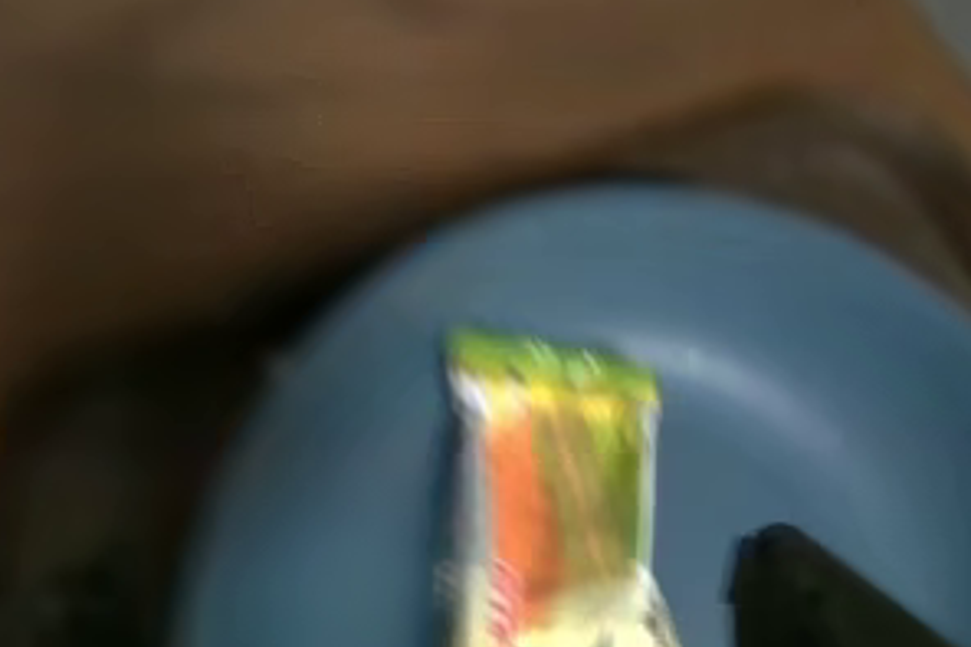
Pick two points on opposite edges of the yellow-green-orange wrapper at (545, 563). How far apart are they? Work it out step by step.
Physical size ~ 4.7 cm
Opposite edges: (455, 561), (652, 566)
Size in pixels = sqrt((652 - 455)**2 + (566 - 561)**2) = 197 px
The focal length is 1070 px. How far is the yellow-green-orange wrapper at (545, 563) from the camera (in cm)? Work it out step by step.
Distance from the camera = focal length * physical size / size in pixels = 1070 * 4.7 / 197 = 25.5 cm
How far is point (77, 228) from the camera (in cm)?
28.7
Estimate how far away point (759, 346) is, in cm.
26.8
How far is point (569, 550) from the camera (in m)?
0.248
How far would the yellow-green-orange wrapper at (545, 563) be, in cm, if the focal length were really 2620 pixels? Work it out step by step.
Distance from the camera = focal length * physical size / size in pixels = 2620 * 4.7 / 197 = 62.5 cm
